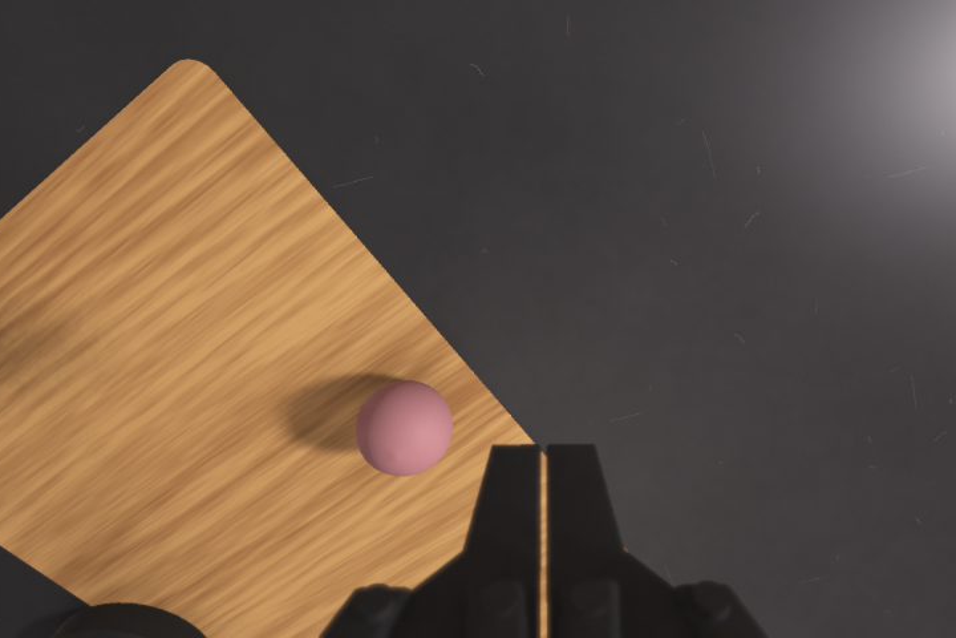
The gap between the jaw tips and the ball @ <404, 428> is about 13.5cm.
From the end effector fingertips to the spot at <218, 114> it is 20.3cm.
The spot at <296, 387> lies roughly 19.6cm from the fingertips.
